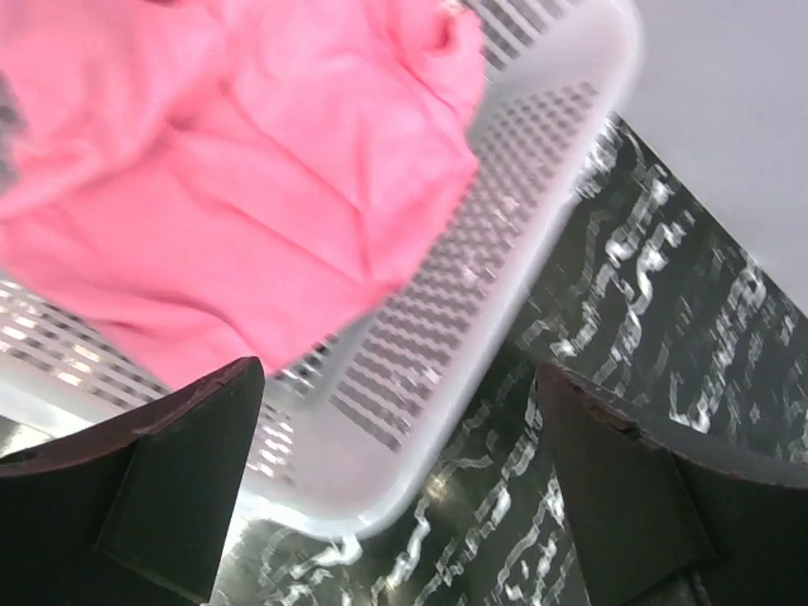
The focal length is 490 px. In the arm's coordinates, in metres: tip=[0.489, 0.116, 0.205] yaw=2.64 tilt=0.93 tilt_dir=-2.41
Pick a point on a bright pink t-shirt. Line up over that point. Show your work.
Bright pink t-shirt: pixel (254, 166)
Where the gripper would land: (291, 336)
Offset right in the image ≈ -0.023 m
Offset up in the image ≈ 0.100 m
Image right, in the arm's axes = (cos(yaw), sin(yaw)) = (cos(2.64), sin(2.64)) = (-0.877, 0.481)
Image up, in the arm's axes = (-sin(yaw), cos(yaw)) = (-0.481, -0.877)
Move = offset right × image right + offset up × image up = -0.023 × (-0.877, 0.481) + 0.100 × (-0.481, -0.877) = (-0.028, -0.099) m
Goal = tip + move = (0.489, 0.116) + (-0.028, -0.099) = (0.461, 0.017) m
Length of the move = √((-0.028)² + (-0.099)²) = 0.103 m
Already lined up (within 0.02 m)? 0.103 ≥ 0.02, so no
